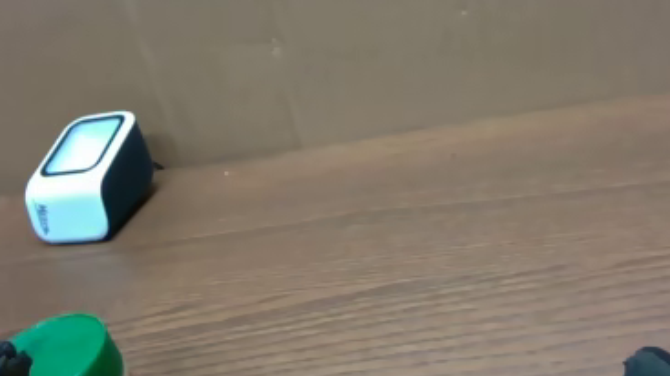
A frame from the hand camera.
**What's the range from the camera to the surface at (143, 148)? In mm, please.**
627 millimetres

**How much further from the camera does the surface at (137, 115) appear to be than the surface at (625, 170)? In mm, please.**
208 millimetres

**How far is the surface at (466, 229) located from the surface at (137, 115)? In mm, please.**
412 millimetres

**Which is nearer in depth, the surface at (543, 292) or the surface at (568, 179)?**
The surface at (543, 292)

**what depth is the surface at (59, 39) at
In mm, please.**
645 millimetres

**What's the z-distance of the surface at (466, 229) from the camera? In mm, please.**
453 millimetres

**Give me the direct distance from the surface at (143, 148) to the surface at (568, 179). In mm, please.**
421 millimetres

